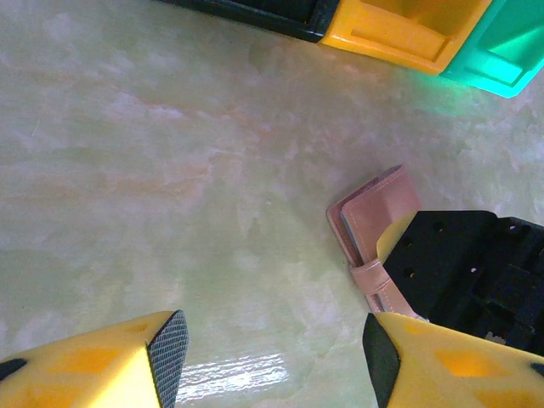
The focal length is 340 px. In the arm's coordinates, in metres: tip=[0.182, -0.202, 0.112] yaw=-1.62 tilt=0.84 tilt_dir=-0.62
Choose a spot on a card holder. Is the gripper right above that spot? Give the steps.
Card holder: pixel (374, 208)
Spot straight below the gripper: (180, 284)
Error right in the picture: about 0.133 m
Error up in the picture: about 0.052 m
Picture right, in the arm's axes = (cos(yaw), sin(yaw)) = (cos(-1.62), sin(-1.62)) = (-0.049, -0.999)
Picture up, in the arm's axes = (-sin(yaw), cos(yaw)) = (0.999, -0.049)
Move = error right * picture right + error up * picture up = 0.133 * (-0.049, -0.999) + 0.052 * (0.999, -0.049) = (0.045, -0.135) m
Target = tip + move = (0.182, -0.202) + (0.045, -0.135) = (0.227, -0.337) m
Distance to move = sqrt(0.045^2 + (-0.135)^2) = 0.142 m
Lined up (within 0.02 m)? 0.142 >= 0.02, so no
